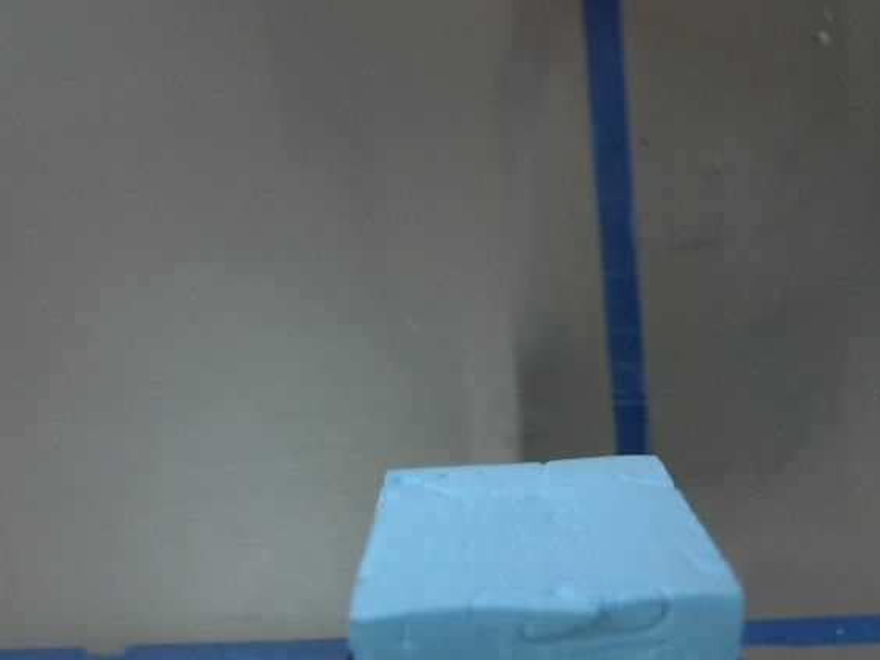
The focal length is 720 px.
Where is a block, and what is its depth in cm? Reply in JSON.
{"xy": [545, 604], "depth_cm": 11.0}
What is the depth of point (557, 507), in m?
0.139
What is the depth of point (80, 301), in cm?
22.1
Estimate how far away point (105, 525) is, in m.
0.235
